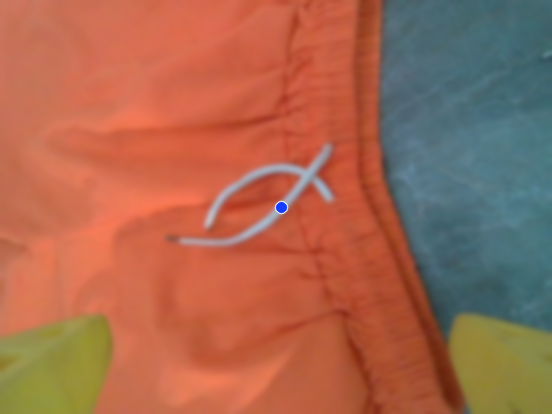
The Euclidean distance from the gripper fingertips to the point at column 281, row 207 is 116 millimetres.
